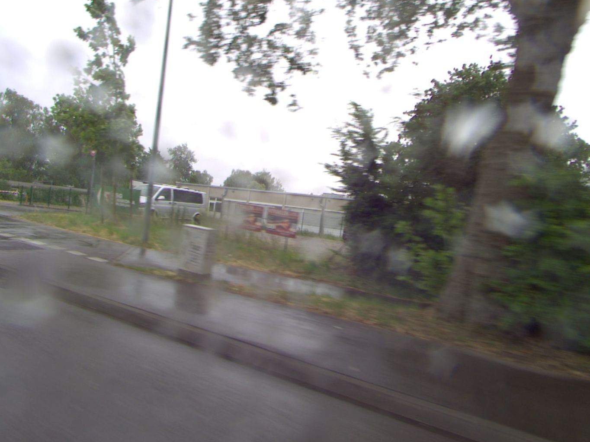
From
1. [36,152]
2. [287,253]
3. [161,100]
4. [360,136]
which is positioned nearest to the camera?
[161,100]

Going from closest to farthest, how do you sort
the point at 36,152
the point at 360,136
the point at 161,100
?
the point at 161,100
the point at 360,136
the point at 36,152

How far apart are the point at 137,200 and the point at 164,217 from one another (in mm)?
1652

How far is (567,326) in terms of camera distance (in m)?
5.46

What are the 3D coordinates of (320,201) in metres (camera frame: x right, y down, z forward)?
(2.65, -1.92, 45.00)

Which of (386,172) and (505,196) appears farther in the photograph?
(386,172)

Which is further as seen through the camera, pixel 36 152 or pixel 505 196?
pixel 36 152

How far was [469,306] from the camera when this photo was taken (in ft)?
19.7

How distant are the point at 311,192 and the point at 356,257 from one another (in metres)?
44.6

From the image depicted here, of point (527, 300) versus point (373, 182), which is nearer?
point (527, 300)

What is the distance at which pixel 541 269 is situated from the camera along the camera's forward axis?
18.3 feet

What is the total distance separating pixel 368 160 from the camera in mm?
12270

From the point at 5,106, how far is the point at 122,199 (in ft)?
218

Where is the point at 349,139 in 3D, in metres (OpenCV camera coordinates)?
(1.63, -2.36, 12.85)

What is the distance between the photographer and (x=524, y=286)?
5.58 metres

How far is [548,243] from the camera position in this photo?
17.4ft

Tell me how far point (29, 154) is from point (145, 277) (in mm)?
74068

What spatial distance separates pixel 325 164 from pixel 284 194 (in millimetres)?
34139

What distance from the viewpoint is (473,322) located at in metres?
5.86

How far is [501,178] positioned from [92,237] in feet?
35.7

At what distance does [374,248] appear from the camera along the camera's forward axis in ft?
39.7

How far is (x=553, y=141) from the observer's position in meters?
5.96

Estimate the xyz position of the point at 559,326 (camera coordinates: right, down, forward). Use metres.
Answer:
(3.32, 1.27, 5.44)
